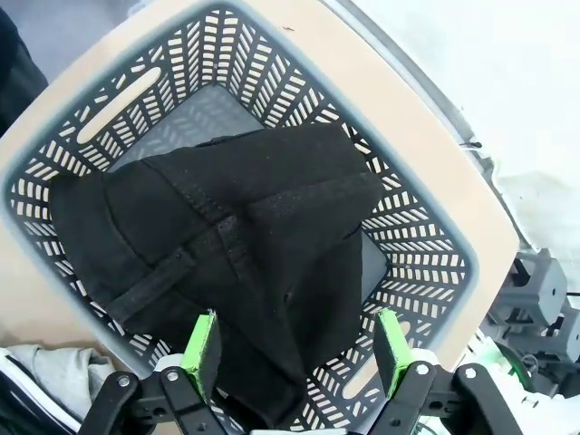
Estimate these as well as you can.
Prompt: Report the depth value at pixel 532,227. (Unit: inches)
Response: 57.1

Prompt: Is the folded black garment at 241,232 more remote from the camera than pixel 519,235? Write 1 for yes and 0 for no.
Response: 0

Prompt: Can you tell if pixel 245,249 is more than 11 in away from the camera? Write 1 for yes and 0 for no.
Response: 0

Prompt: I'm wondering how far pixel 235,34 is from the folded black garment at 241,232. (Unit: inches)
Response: 6.6

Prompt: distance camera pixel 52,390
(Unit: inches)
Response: 8.2

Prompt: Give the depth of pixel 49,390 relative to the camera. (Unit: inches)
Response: 8.1

